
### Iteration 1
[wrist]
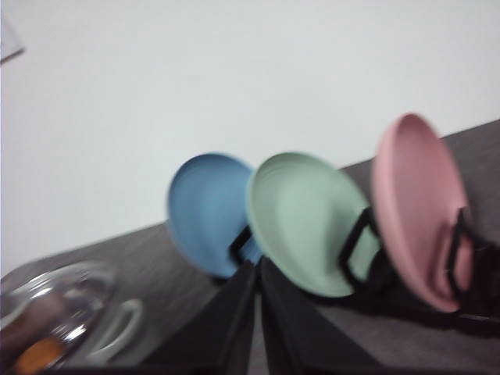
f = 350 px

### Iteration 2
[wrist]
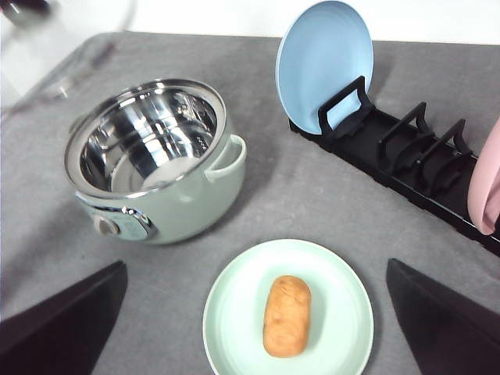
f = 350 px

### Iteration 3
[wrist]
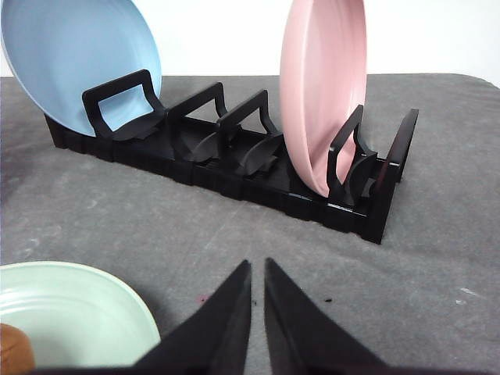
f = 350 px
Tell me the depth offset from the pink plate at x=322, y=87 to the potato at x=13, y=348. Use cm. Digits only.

-17.2

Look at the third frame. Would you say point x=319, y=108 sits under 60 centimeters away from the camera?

Yep.

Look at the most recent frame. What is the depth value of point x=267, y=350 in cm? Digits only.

22.2

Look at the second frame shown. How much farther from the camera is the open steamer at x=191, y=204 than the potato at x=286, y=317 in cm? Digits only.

7.7

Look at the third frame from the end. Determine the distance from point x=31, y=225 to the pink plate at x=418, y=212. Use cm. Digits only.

92.8

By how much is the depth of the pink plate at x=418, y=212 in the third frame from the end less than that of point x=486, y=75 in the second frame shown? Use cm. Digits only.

23.7

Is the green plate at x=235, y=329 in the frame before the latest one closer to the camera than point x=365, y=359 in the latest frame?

Nope.

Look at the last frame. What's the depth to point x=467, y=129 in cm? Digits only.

49.0

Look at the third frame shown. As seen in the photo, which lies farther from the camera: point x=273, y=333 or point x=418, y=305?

point x=418, y=305

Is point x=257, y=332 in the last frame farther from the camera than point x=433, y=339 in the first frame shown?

Nope.

